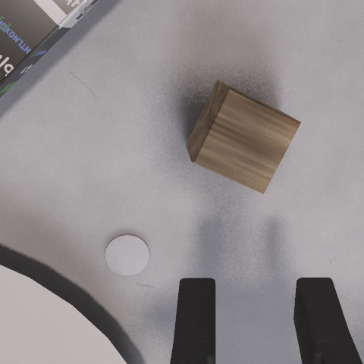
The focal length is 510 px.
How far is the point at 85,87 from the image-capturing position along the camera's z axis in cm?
22.3

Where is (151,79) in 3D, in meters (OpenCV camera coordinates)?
(-0.013, -0.045, 0.224)

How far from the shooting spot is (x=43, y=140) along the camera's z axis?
0.748 ft

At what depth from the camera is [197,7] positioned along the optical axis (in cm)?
21.7

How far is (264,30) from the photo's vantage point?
221 mm

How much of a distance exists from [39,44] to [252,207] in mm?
120

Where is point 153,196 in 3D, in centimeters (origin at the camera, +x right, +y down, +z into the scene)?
(-1.4, 0.7, 23.9)

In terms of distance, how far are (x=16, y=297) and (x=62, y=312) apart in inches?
0.83

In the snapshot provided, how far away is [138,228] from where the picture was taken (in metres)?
0.243

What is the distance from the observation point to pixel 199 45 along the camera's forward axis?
0.725ft

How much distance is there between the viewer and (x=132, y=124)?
22.9 centimetres

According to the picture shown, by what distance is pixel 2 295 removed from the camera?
227mm

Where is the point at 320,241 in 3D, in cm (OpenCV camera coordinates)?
(7.0, 3.0, 25.2)

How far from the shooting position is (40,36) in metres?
0.186
